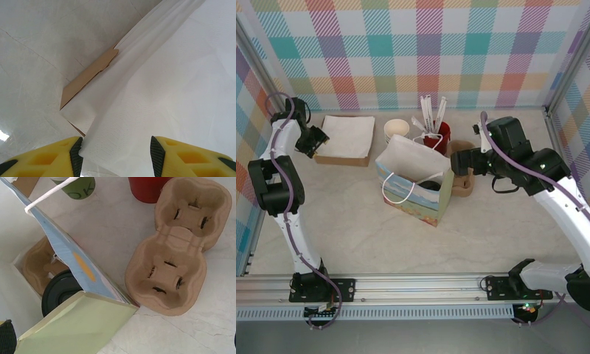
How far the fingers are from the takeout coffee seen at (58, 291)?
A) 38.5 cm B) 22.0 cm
B) 22.0 cm
